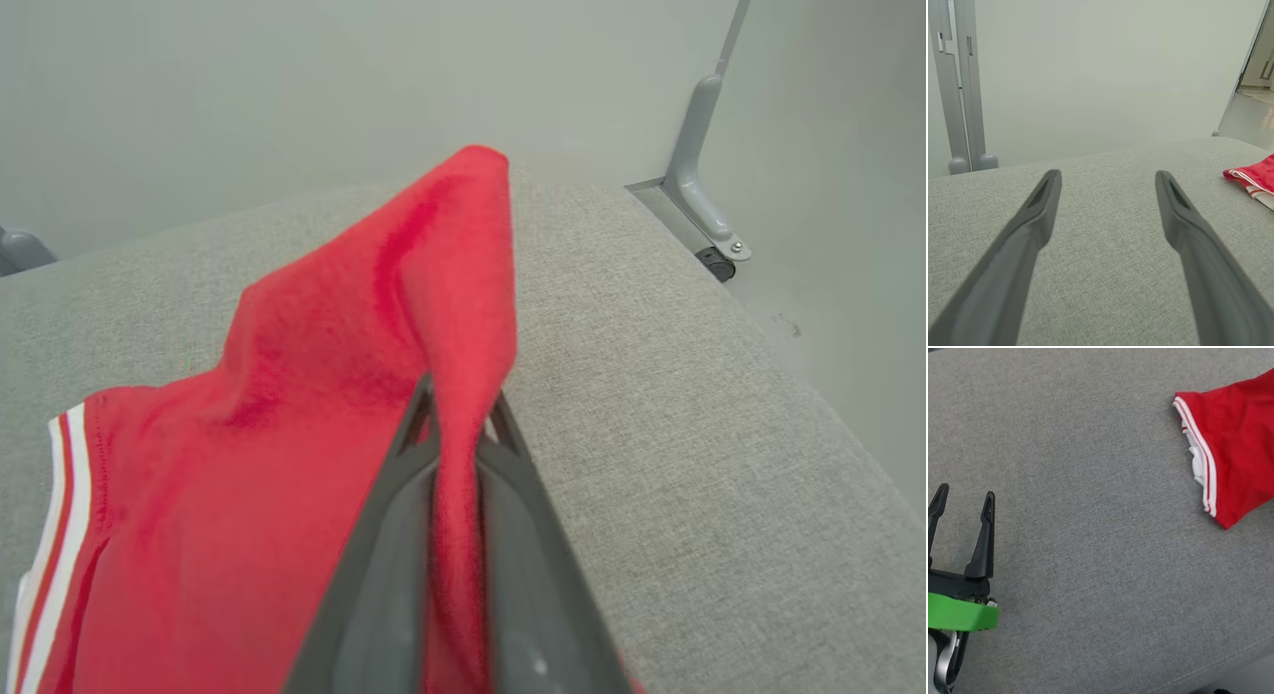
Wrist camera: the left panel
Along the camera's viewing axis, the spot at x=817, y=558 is 18.2 cm out.
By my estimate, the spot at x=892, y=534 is 19.2 cm from the camera.
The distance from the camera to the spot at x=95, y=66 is 45.1 cm.
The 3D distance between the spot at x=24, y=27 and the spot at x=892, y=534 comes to 73.2 cm.
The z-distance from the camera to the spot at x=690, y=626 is 16.4 cm.
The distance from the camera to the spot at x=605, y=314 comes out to 26.0 cm.
